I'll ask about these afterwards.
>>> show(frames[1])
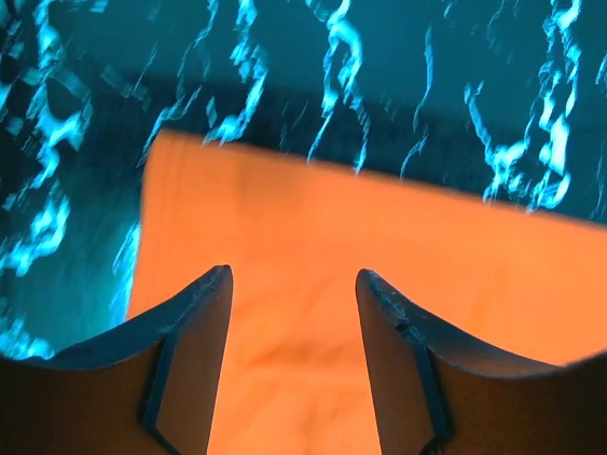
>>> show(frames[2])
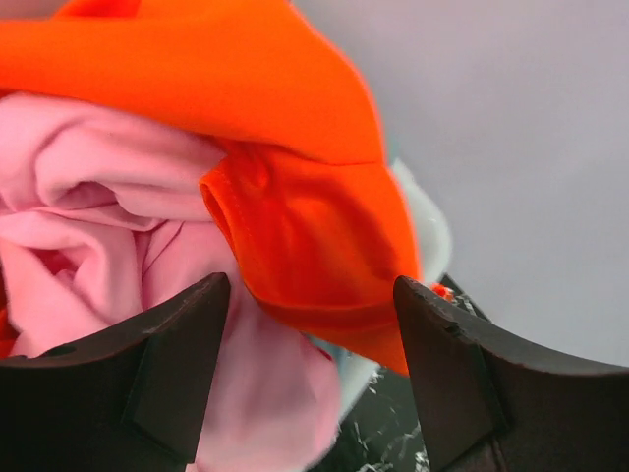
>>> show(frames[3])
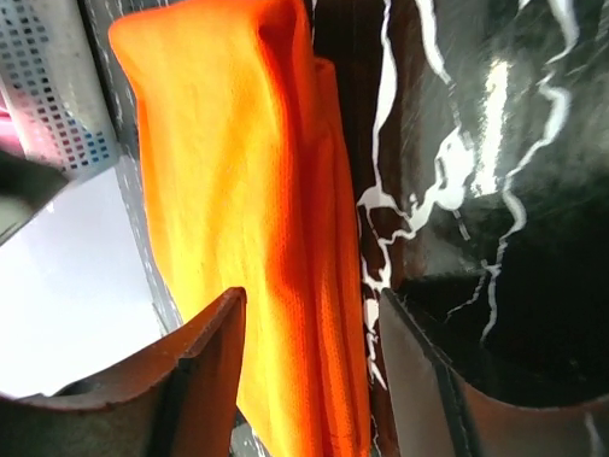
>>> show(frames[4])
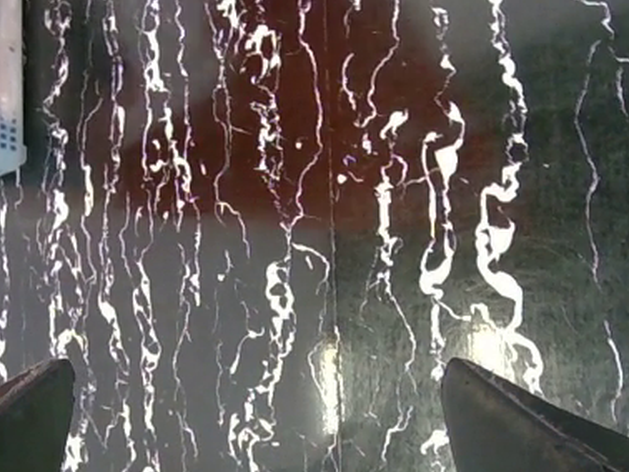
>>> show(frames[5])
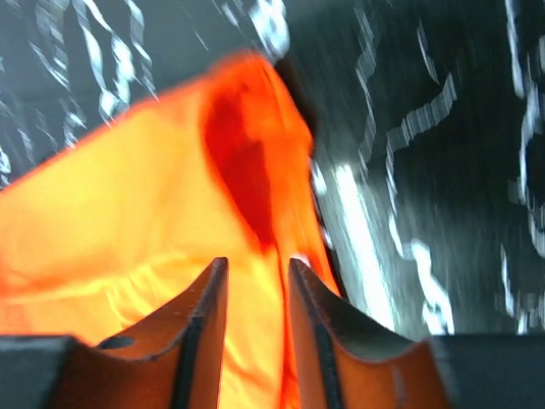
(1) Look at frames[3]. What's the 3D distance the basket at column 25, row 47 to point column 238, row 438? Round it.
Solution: 49 cm.
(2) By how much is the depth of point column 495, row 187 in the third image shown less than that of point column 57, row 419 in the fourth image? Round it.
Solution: 3 cm.
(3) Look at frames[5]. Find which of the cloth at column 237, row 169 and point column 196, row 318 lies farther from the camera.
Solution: The cloth at column 237, row 169.
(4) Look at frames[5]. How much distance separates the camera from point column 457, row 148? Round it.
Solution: 16 cm.
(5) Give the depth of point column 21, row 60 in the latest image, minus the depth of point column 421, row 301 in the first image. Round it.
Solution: 5 cm.
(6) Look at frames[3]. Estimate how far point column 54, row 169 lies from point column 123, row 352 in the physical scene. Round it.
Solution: 76 cm.
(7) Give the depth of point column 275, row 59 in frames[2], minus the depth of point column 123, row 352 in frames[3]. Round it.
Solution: -88 cm.
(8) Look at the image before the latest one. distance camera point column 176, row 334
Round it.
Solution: 56 cm.
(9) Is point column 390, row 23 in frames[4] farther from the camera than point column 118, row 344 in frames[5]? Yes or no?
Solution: Yes.
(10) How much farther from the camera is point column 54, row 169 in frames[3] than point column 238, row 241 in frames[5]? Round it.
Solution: 15 cm.
